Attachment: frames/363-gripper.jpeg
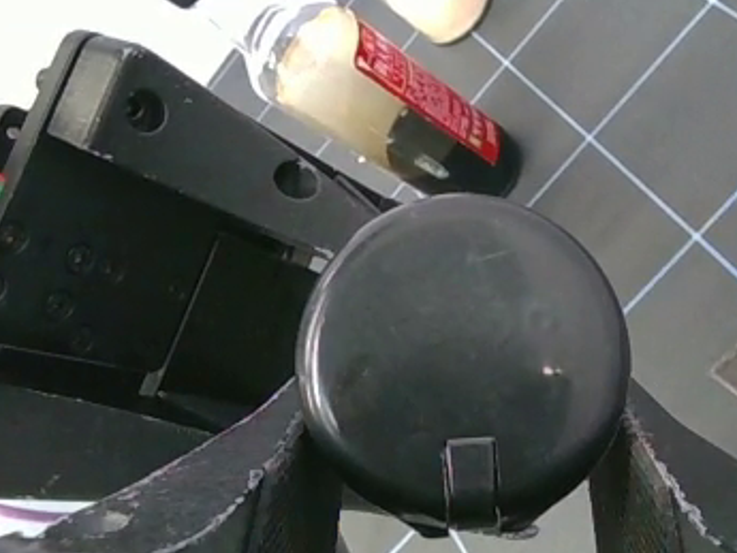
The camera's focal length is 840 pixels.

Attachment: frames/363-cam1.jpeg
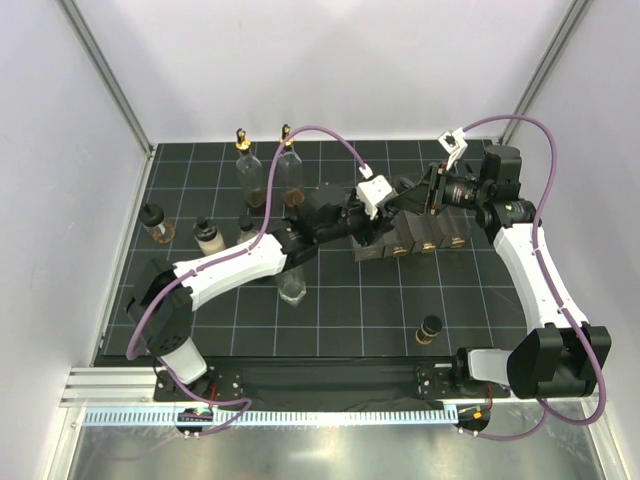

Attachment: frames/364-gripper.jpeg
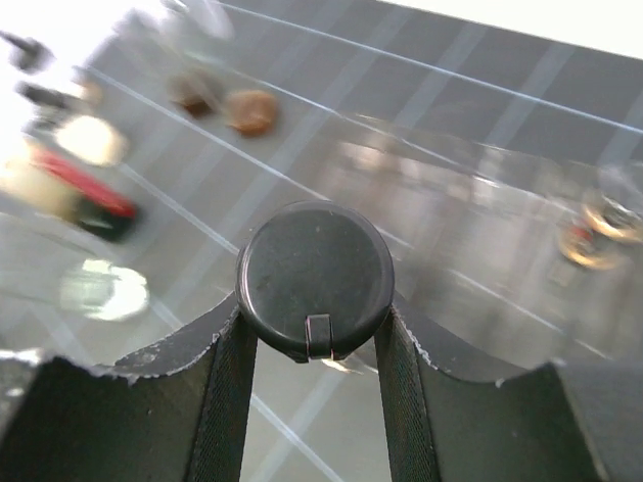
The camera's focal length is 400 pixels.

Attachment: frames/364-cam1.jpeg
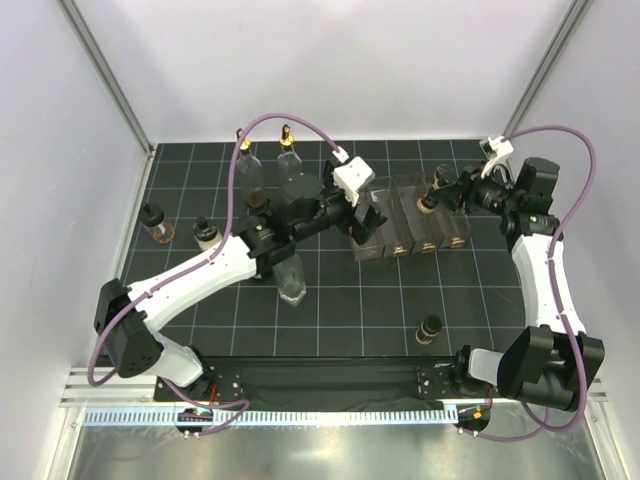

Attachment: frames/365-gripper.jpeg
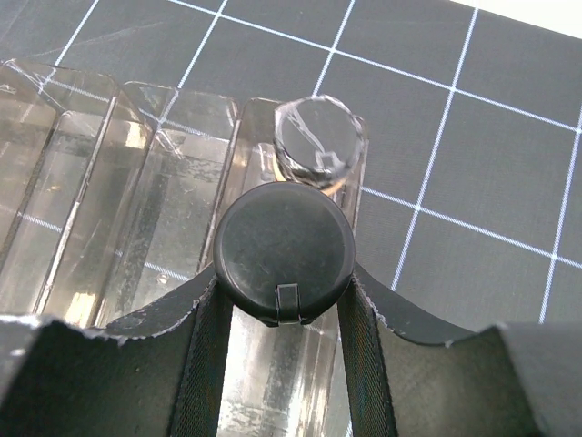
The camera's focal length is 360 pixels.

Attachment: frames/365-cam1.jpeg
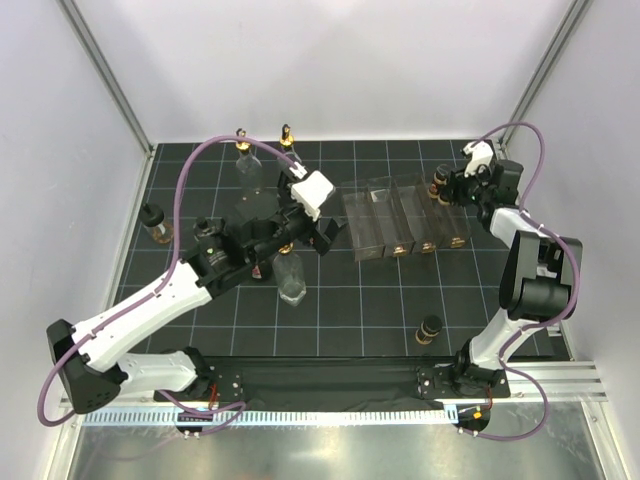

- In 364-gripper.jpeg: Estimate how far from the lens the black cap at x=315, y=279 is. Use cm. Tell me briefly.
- Estimated at 10.1cm.
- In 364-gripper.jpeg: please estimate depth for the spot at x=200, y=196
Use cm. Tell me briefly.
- Depth: 52.7cm.
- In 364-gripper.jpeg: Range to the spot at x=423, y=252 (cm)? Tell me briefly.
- Maybe 40.4cm.
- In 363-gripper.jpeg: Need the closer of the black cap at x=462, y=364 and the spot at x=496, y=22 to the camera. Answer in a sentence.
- That's the black cap at x=462, y=364.
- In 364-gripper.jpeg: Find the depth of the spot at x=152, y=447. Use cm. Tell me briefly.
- Maybe 5.9cm.
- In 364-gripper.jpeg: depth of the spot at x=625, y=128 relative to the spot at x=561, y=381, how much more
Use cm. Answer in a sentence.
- My estimate is 35.2cm.
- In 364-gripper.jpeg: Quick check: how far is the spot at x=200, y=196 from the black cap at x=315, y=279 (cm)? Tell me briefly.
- 45.9cm or so.
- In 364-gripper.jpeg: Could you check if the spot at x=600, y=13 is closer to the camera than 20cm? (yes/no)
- no
